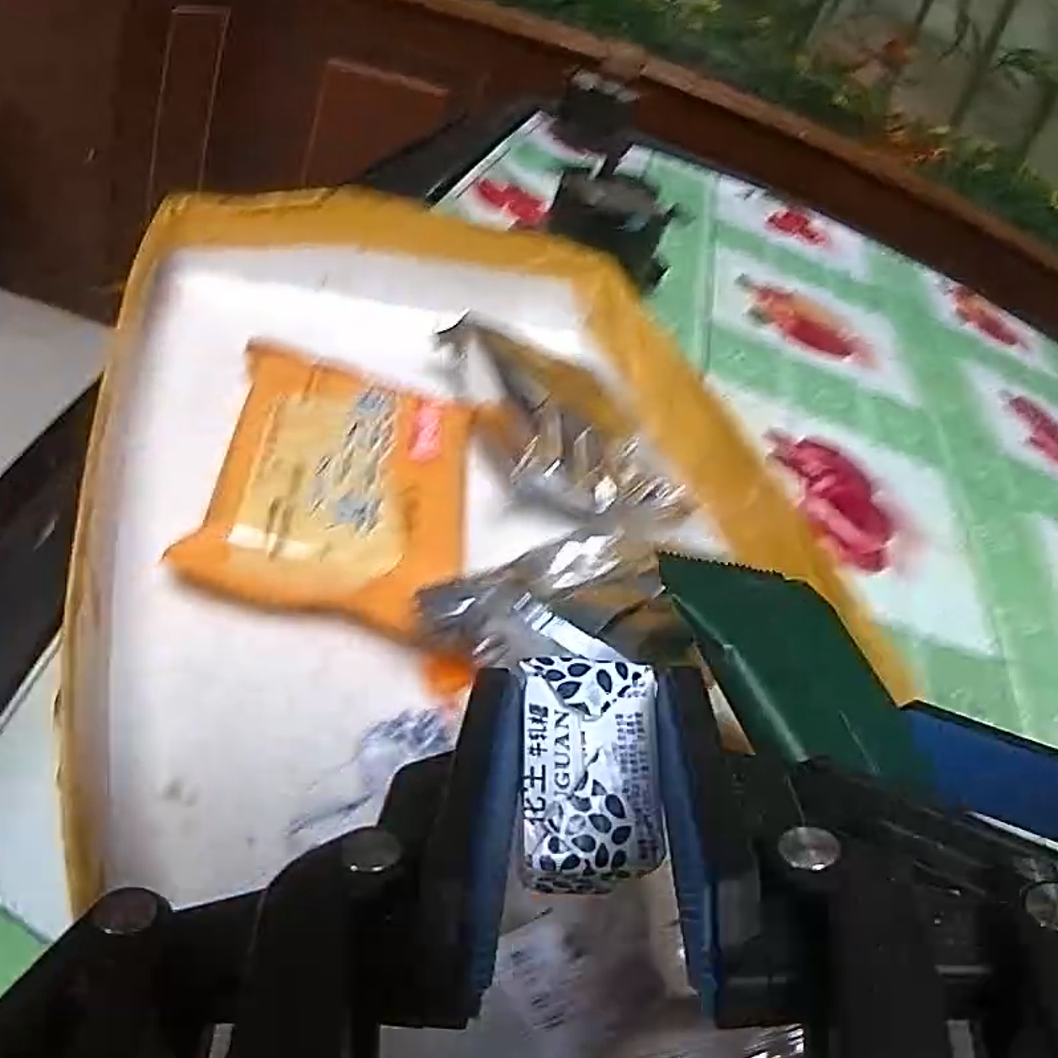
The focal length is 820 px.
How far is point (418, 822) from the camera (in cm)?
8.5
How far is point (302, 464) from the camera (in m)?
0.209
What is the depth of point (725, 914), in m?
0.069
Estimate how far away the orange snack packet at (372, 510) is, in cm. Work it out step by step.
Real size ≈ 6.7 cm
Edge pixels: (224, 461), (462, 540)
Size in the image = √((462 − 224)² + (540 − 461)²) = 251 px
Depth = focal length × real size / size in the image = 820 × 6.7 / 251 = 21.9 cm
